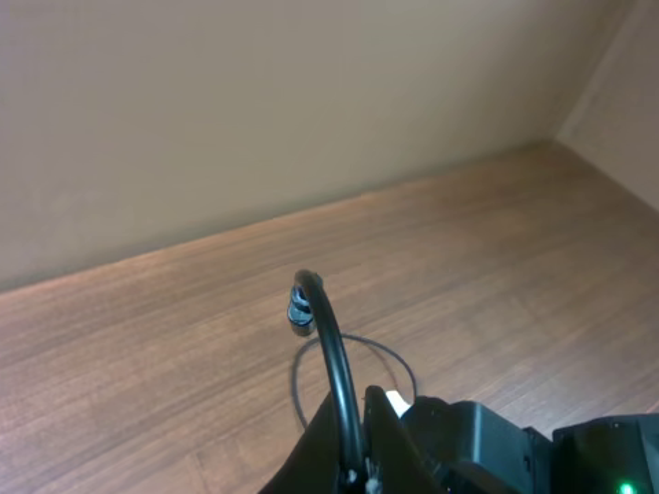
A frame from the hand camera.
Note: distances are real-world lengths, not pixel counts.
The distance from the point at (453, 93) to the point at (496, 257) is 28 cm.
The point at (452, 84) lies at roughly 71 cm from the camera.
The distance between the lens and the point at (453, 93) is 73 cm.
Checking the point at (553, 196) against the point at (111, 187), the one with less depth is the point at (111, 187).
The vector from the point at (553, 196) to the point at (452, 84) has a length of 32 cm.
Of the pair the point at (496, 257) and the point at (573, 84), the one farther out is the point at (573, 84).
The estimated distance from the point at (573, 84) to the point at (111, 187) is 89 cm.
